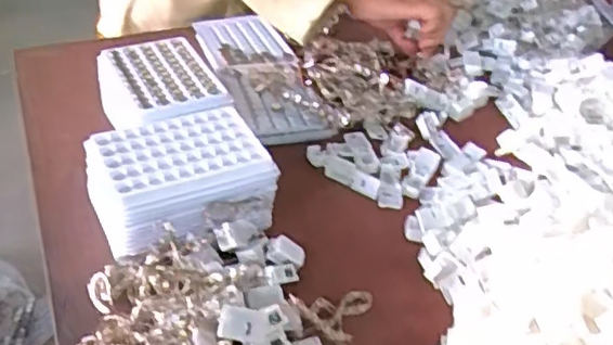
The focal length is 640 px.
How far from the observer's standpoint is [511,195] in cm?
53.7

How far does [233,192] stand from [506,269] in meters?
0.211

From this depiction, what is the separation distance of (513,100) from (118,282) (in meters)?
0.472

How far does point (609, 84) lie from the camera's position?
2.314ft

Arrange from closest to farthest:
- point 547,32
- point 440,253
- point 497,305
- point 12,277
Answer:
point 497,305 → point 440,253 → point 547,32 → point 12,277

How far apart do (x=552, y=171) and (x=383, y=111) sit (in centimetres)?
17.3

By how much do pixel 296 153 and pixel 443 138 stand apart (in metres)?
0.156

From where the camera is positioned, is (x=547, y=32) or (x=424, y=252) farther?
(x=547, y=32)

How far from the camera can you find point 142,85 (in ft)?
1.966

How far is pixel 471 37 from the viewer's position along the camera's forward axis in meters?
0.803

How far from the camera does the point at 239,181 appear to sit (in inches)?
19.50

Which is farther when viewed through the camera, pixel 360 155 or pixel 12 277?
pixel 12 277

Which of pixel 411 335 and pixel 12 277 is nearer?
pixel 411 335

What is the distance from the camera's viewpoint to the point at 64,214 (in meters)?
0.538

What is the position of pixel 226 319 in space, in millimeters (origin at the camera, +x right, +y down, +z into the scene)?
(-47, 86, 379)

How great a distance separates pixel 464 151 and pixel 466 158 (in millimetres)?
13

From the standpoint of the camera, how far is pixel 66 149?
0.611 metres

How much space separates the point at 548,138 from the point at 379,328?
0.306 meters

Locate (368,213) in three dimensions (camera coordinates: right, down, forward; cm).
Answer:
(5.5, 3.6, 56.4)

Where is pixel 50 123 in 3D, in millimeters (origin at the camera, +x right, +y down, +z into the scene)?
(-254, -49, 637)

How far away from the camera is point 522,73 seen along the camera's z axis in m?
0.764

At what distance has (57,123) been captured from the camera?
25.06 inches

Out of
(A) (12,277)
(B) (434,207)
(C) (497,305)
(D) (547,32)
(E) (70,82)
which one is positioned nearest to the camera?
(C) (497,305)
